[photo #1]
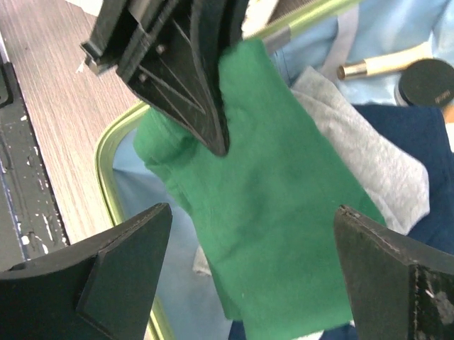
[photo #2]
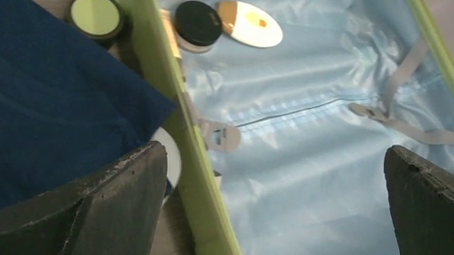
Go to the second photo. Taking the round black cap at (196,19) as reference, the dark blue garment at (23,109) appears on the left side in the photo.
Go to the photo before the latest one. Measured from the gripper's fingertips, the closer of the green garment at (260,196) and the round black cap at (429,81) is the green garment.
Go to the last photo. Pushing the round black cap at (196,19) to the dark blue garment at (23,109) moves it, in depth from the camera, closer
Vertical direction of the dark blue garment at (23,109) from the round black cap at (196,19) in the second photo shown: down
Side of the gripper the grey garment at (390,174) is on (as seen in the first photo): right
